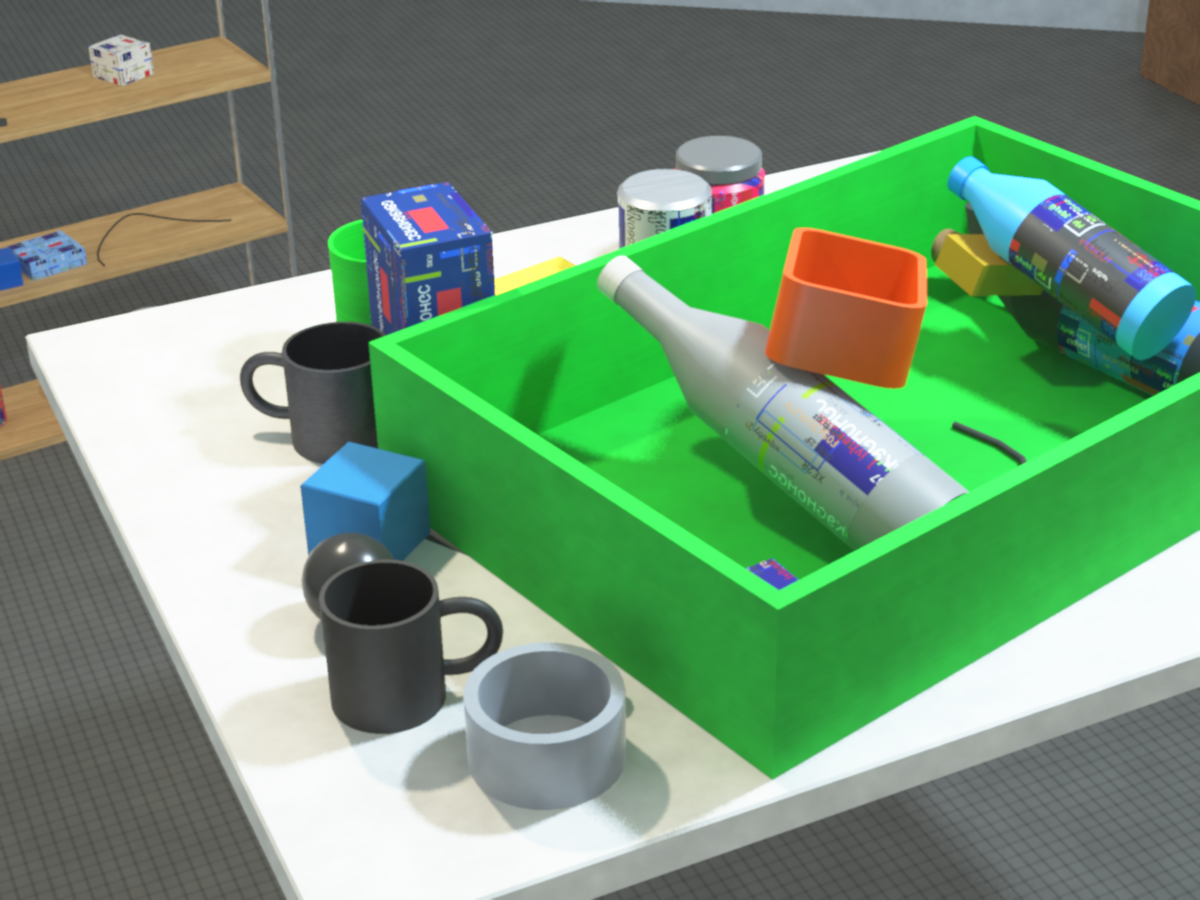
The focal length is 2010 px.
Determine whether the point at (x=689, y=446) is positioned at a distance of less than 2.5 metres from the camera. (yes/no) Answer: yes
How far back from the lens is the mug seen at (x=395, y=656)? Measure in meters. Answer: 1.16 metres
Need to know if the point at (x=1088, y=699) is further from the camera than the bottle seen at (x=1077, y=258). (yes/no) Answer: no
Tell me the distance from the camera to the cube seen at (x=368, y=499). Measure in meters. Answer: 1.30 metres
